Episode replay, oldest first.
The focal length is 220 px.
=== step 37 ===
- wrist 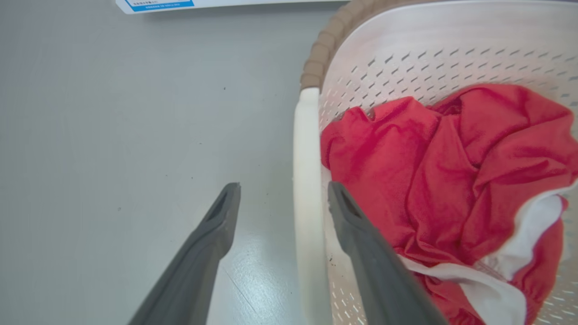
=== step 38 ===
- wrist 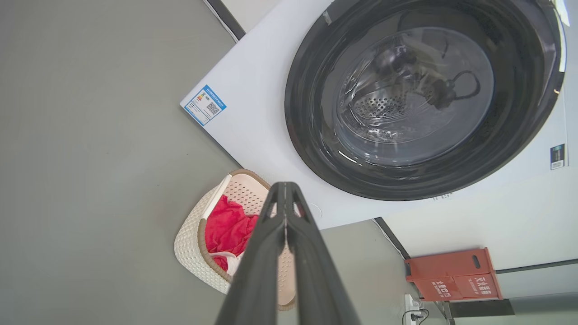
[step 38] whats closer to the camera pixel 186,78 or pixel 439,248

Pixel 186,78

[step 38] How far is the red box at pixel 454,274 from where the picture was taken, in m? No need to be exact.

1.40 m

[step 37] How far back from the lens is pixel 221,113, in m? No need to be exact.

0.26 m

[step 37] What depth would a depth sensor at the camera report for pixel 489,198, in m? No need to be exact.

0.17 m

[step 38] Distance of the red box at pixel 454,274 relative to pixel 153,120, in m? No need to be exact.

1.88 m

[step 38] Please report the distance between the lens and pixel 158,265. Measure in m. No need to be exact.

0.44 m

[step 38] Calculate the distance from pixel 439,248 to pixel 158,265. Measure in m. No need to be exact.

1.71 m

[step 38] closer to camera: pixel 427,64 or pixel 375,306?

Pixel 427,64

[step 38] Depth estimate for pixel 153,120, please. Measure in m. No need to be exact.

0.55 m

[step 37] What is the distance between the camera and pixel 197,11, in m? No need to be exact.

0.27 m

